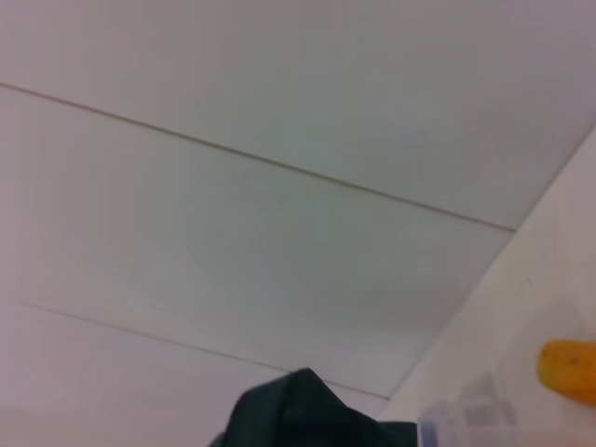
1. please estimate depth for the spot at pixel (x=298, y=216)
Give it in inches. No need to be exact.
The camera is 22 in from the spot at pixel (x=298, y=216).
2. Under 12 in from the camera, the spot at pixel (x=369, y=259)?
No.
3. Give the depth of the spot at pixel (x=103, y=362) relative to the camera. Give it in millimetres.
It's 838 mm away.
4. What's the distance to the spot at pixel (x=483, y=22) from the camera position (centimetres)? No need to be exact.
It's roughly 40 cm from the lens.
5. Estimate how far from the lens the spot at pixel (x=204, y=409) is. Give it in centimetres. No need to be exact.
It's about 89 cm away.
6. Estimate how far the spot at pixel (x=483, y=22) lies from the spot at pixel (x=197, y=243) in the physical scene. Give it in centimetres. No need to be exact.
Estimated: 36 cm.
